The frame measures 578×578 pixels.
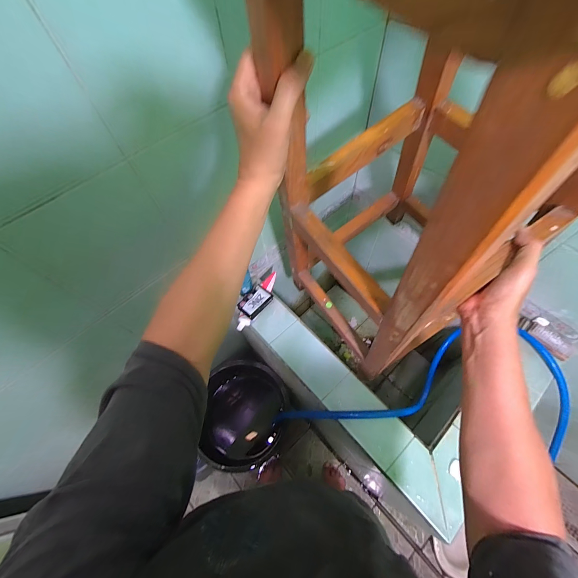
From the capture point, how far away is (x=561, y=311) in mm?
704

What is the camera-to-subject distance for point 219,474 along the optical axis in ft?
4.426

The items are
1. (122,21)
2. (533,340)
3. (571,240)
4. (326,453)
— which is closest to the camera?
(122,21)

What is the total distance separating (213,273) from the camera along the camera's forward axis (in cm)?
32.1

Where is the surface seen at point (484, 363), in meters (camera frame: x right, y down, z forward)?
(0.244, 0.093, 0.355)

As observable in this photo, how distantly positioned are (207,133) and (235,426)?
1.918 metres

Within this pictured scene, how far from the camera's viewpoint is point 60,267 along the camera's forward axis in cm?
51.5

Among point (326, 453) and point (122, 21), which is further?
point (326, 453)

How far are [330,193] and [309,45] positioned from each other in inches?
16.89

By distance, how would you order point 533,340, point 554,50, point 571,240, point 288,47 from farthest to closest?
point 533,340 → point 571,240 → point 288,47 → point 554,50

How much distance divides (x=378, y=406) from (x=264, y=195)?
621mm

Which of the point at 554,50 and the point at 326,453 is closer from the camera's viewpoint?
the point at 554,50

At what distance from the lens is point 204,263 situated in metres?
0.319

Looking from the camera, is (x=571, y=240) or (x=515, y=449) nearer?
(x=515, y=449)

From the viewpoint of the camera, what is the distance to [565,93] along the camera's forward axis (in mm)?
92

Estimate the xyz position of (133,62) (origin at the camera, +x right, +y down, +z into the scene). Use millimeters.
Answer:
(-197, -287, 360)

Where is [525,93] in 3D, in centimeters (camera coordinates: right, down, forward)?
(8.4, -7.0, 10.2)

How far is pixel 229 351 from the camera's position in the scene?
3.904ft

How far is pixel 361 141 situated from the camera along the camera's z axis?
0.445 metres

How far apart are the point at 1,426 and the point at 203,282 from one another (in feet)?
2.270

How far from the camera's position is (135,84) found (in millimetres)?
374

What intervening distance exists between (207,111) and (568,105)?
0.480 meters

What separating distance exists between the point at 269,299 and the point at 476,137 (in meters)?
0.727
